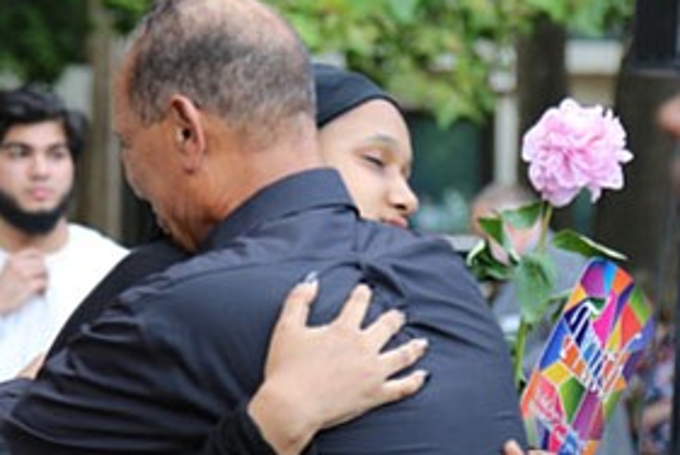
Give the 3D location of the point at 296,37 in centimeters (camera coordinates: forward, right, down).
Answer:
(346, -6, -26)

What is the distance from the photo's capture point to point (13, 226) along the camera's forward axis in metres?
7.51

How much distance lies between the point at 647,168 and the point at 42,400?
13.0 m

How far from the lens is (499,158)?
39.3 metres

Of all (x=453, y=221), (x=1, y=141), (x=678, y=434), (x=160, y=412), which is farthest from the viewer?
(x=453, y=221)

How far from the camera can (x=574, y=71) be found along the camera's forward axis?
39.9 meters

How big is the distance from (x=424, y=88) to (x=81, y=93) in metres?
22.3

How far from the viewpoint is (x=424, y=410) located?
3201 mm

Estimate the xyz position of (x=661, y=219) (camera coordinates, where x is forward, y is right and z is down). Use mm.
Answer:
(16052, 2025, -54)

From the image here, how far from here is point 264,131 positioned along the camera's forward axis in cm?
337

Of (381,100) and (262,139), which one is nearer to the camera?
(262,139)

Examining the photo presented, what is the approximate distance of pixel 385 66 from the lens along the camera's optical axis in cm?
1408

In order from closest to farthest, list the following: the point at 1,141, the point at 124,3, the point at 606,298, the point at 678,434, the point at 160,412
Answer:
the point at 160,412
the point at 606,298
the point at 678,434
the point at 1,141
the point at 124,3

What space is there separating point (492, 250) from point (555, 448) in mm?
567

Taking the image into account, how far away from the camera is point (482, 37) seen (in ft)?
42.2

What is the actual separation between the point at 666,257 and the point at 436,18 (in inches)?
295

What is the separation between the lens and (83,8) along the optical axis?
2505 cm

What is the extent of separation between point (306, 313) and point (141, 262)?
671mm

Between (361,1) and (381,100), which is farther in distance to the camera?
(361,1)

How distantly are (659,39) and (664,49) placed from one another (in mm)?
45

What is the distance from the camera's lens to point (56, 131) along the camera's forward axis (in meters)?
7.72

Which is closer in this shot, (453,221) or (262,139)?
(262,139)

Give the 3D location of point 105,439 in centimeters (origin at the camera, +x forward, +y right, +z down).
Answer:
(312, -29, 26)
